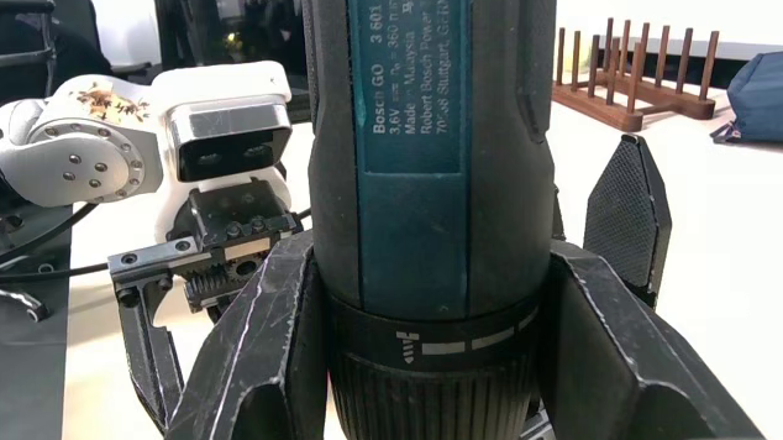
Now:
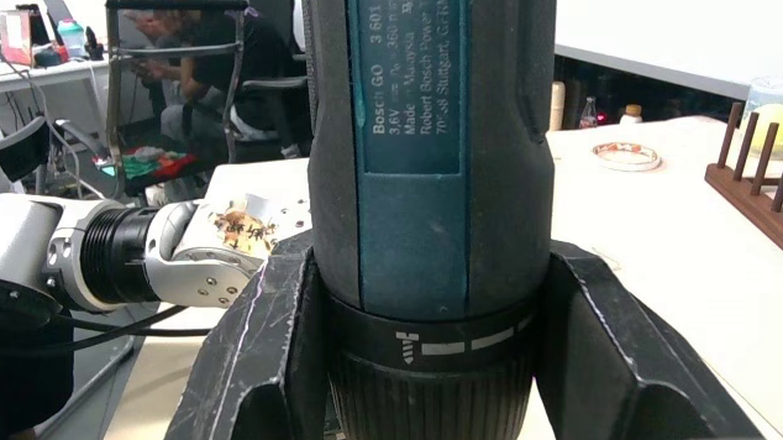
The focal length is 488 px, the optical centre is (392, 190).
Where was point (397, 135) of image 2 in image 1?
moved
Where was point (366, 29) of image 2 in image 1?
moved
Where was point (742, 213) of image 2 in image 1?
[570, 106]
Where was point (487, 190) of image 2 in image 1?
on the gripper
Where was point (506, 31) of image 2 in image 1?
on the gripper
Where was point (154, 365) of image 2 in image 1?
[94, 313]
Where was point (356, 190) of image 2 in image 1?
moved
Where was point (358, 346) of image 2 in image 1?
on the gripper
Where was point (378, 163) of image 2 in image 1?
moved
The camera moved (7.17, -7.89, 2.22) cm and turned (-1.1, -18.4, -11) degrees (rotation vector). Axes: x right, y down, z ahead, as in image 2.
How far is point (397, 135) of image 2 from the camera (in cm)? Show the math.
In image 1: it moved, so can't triangulate
Depth ≈ 6.3 cm
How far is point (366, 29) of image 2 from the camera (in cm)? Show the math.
In image 1: it moved, so can't triangulate
Depth ≈ 6.2 cm
